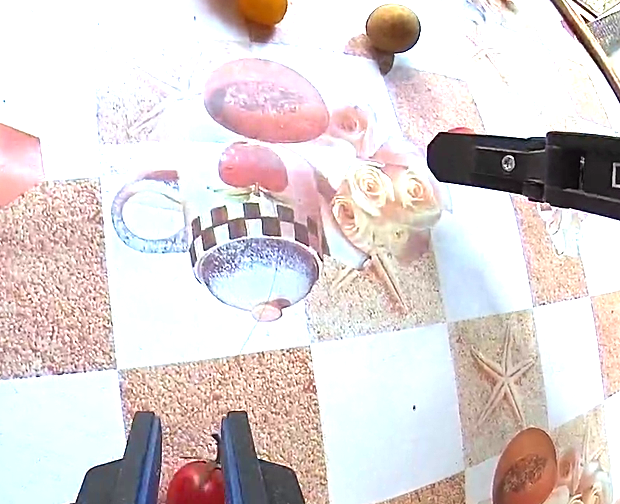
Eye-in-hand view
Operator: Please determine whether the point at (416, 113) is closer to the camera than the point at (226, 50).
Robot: nope
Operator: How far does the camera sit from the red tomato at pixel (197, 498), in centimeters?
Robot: 12.2 cm
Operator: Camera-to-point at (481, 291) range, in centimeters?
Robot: 20.9 cm
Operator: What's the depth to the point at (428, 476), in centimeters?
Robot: 17.1 cm
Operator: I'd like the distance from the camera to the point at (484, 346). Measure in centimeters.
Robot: 20.1 cm
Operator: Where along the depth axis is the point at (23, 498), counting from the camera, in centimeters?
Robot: 10.7 cm
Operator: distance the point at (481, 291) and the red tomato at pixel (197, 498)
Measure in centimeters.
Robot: 15.0 cm
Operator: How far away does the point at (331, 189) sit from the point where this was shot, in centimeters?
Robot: 18.5 cm
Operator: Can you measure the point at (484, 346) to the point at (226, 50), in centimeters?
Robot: 16.5 cm
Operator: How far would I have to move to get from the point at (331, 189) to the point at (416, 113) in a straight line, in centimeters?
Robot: 7.3 cm
